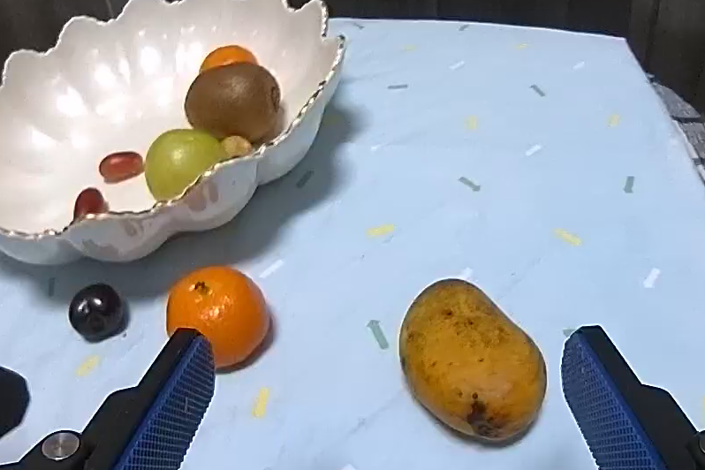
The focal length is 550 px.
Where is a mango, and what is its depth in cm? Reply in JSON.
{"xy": [473, 360], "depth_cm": 18.6}
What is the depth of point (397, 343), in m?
0.235
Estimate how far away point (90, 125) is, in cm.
38.2
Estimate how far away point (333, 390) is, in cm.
21.9
